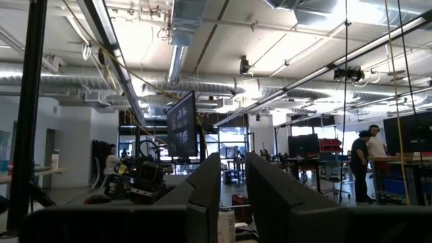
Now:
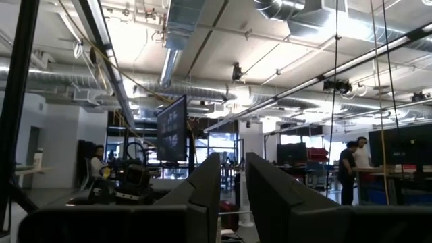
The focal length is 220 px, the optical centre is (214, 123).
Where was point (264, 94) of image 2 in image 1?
[273, 86]
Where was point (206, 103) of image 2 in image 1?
[214, 98]
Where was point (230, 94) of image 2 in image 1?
[238, 88]
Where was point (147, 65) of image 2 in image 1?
[154, 63]
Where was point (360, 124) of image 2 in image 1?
[374, 112]
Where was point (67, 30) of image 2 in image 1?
[75, 33]
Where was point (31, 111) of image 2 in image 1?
[46, 114]
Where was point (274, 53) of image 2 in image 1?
[281, 44]
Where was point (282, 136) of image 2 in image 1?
[293, 128]
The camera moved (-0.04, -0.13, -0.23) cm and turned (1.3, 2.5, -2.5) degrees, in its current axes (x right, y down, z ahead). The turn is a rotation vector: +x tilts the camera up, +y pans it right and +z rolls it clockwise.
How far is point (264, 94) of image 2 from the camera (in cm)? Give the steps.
Match in image 1: (273, 86)
Lens distortion: small
With the camera's turn undone = (273, 86) rotated by (-1.3, -2.5, 2.5) degrees = (264, 94)
Shift in x = 264 - 264 = 0 px, too small to triangulate
Estimated depth ≈ 446.6 cm
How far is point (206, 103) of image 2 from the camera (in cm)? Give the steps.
Match in image 1: (214, 98)
Lens distortion: small
With the camera's turn undone = (214, 98) rotated by (-1.3, -2.5, 2.5) degrees = (205, 103)
Shift in x = 205 - 206 = -1 px, too small to triangulate
Estimated depth ≈ 503.3 cm
